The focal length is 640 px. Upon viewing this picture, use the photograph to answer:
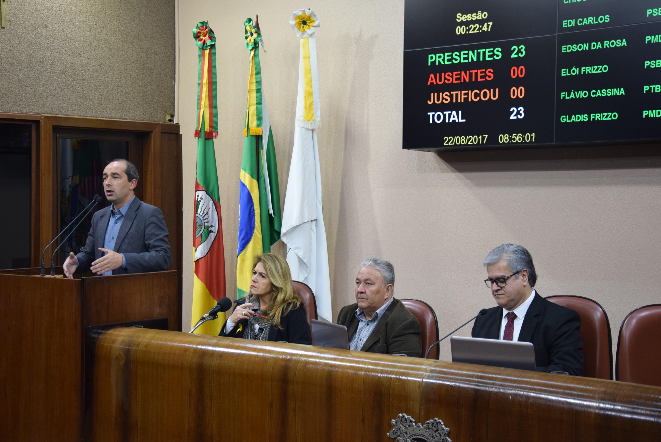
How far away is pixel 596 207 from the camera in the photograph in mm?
3273

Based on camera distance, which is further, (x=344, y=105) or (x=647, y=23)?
(x=344, y=105)

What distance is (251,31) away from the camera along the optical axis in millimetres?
4117

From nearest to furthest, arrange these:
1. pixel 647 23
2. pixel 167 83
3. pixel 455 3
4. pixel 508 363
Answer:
pixel 508 363 → pixel 647 23 → pixel 455 3 → pixel 167 83

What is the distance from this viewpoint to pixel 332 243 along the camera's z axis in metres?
4.18

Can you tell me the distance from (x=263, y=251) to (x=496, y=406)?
9.23 feet

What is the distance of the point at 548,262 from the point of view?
341cm

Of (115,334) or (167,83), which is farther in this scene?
(167,83)

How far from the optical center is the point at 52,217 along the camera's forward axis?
434 centimetres

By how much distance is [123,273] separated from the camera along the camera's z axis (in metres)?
2.76

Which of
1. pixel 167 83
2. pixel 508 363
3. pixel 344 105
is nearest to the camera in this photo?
pixel 508 363

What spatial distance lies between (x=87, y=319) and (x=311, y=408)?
819 mm

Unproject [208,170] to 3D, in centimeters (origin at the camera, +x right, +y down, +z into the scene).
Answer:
(-82, -34, 431)

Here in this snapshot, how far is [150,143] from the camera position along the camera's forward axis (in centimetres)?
482

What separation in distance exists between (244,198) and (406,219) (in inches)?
41.4

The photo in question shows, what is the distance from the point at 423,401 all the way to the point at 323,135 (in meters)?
2.85

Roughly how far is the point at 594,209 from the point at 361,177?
4.66 ft

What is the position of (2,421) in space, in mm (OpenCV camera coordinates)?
(-1123, 685, 2180)

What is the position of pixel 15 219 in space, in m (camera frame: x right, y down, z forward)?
(-2.08, -0.01, 4.20)

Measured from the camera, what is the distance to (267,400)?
5.80 feet

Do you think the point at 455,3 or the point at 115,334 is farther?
the point at 455,3

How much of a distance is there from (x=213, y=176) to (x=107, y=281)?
2.30 m

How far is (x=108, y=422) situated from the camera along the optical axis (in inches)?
78.8
